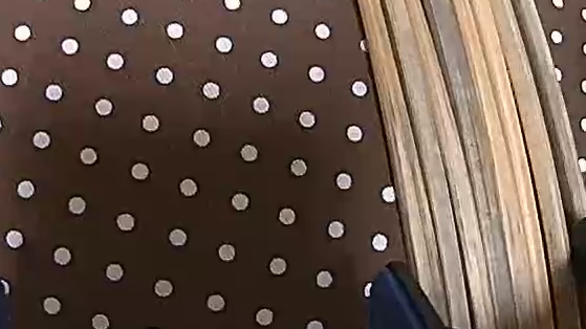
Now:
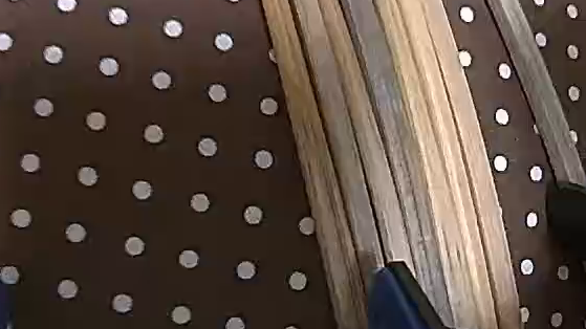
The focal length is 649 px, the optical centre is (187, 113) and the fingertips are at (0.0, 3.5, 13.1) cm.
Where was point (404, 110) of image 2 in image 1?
[475, 97]
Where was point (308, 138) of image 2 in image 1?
[395, 115]
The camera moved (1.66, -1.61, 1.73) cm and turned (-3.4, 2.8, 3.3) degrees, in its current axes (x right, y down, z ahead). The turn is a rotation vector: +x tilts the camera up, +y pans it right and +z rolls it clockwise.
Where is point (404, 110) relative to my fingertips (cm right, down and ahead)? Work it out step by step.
Same point in image 1: (475, 97)
Lens distortion: noticeable, but triangulation still works here
With the camera's turn undone = (475, 97) rotated by (3.4, -2.8, -3.3) degrees = (436, 44)
Parallax in y = 44 - 110 = -66 px
Pixels from centre = 44 - 113 = -69 px
Depth = (focal length * move down - pixels from centre * move ahead) / parallax = (649 * (-1.61) - (-69) * 1.73) / (-66) = (-1044.89 - (-119.37)) / (-66) = -925.52 / (-66) = 14.0 cm
Right of the camera ~ 4.9 cm
Down from the camera ~ -0.1 cm
Offset = (right, down, depth) - fingertips = (4.9, -0.1, 14.0) - (0.0, 3.5, 13.1) = (4.9, -3.6, 0.9) cm
If I closed now, would that point be between the fingertips? no
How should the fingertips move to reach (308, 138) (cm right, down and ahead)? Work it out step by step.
Same point in image 1: (395, 115)
Lens distortion: small
With the camera's turn undone = (395, 115) rotated by (3.4, -2.8, -3.3) degrees = (360, 66)
Parallax in y = 66 - 138 = -72 px
Pixels from centre = 66 - 113 = -47 px
Depth = (focal length * move down - pixels from centre * move ahead) / parallax = (649 * (-1.61) - (-47) * 1.73) / (-72) = (-1044.89 - (-81.31)) / (-72) = -963.58 / (-72) = 13.4 cm
Right of the camera = (x - centre x) * depth / focal length = (308 - 187) * 13.4 / 649 = 2.5 cm
Down from the camera = (y - centre y) * depth / focal length = (138 - 113) * 13.4 / 649 = 0.5 cm
Offset = (right, down, depth) - fingertips = (2.5, 0.5, 13.4) - (0.0, 3.5, 13.1) = (2.5, -3.0, 0.3) cm
If I closed now, would that point be between the fingertips? no
